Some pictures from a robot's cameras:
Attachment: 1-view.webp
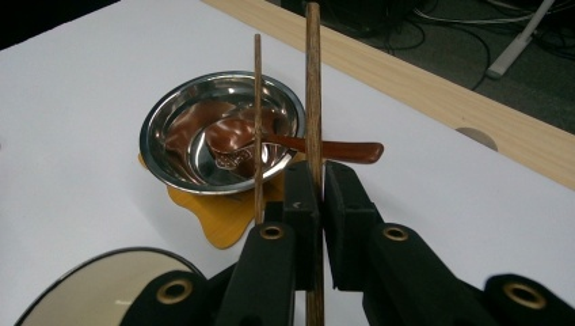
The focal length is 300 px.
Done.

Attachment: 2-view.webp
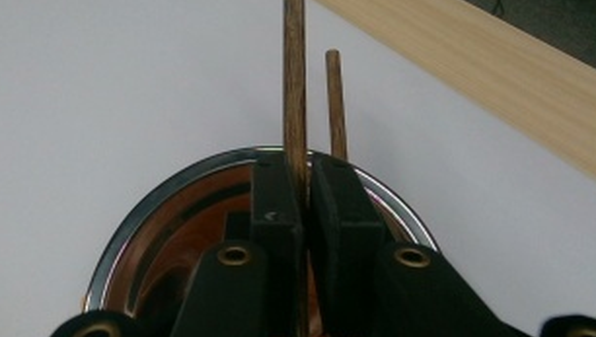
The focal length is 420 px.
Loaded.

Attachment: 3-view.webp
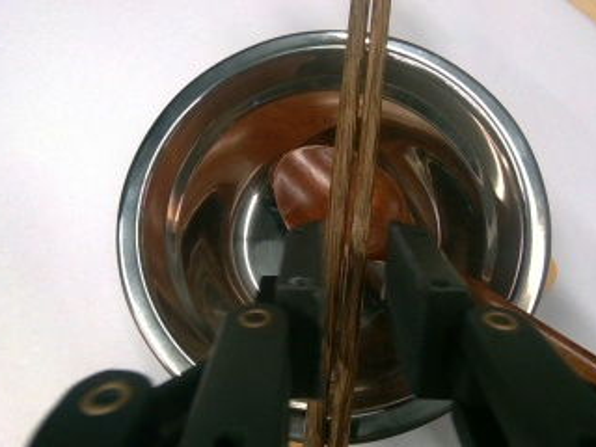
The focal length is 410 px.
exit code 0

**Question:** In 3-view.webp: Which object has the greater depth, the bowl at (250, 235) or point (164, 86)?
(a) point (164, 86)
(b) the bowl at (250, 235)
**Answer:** a

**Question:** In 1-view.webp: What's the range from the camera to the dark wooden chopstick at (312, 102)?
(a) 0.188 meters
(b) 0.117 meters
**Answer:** b

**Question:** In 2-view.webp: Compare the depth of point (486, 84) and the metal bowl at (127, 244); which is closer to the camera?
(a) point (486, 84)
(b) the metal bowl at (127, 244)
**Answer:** b

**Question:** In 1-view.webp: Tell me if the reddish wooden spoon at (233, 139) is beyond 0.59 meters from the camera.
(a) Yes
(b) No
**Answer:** b

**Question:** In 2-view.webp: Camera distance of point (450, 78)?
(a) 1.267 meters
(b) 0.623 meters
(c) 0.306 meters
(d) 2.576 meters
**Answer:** c

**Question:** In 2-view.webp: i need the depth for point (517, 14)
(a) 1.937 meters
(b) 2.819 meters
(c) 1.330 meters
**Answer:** c

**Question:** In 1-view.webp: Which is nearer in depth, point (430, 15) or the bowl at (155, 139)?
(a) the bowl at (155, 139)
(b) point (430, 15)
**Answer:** a

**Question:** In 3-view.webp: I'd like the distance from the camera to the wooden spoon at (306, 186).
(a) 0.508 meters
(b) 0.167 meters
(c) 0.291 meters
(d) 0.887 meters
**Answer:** b

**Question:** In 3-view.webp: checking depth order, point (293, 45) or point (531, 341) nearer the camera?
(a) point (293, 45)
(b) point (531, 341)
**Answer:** b

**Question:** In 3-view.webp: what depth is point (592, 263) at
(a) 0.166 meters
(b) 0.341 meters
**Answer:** a

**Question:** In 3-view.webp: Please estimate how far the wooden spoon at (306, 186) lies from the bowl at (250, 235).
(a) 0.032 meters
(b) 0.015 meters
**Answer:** a

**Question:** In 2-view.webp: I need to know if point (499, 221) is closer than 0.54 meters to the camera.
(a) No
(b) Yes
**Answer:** b

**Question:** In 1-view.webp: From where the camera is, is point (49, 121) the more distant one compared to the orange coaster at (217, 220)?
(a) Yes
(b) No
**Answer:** a

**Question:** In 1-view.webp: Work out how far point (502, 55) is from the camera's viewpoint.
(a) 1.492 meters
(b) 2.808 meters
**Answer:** a

